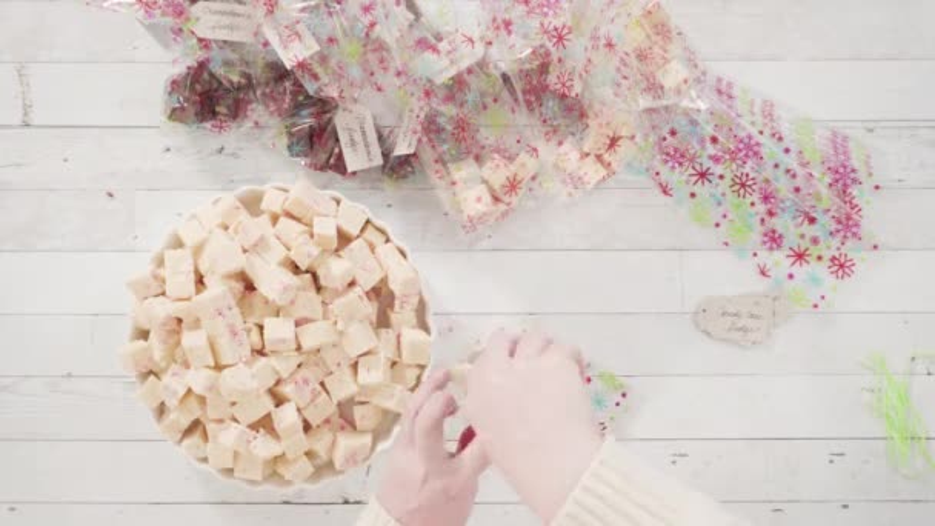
width of the small white label tag seen at (357, 137) (centimeters): 3.0
the small white label tag seen at (357, 137) observed depth (centimeters): 112.2
camera range to the white fudge cube seen at (223, 326) (centimeters): 104.2
the white fudge cube seen at (223, 326) breadth (centimeters): 3.1
the small white label tag seen at (357, 137) overall length (centimeters): 5.2
object length the white fudge cube seen at (223, 326) (centimeters): 6.0
